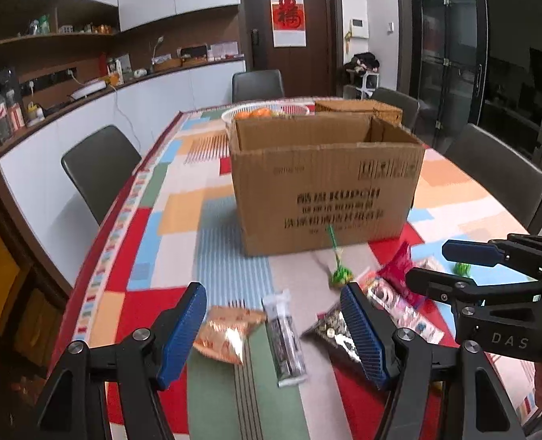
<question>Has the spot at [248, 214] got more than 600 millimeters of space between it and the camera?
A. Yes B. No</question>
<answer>B.</answer>
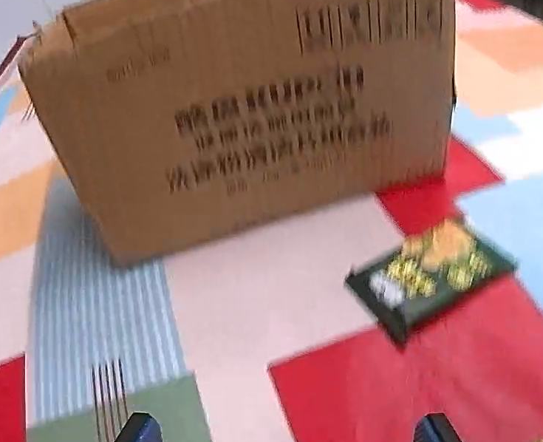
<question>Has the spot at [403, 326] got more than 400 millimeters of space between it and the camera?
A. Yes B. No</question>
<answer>B.</answer>
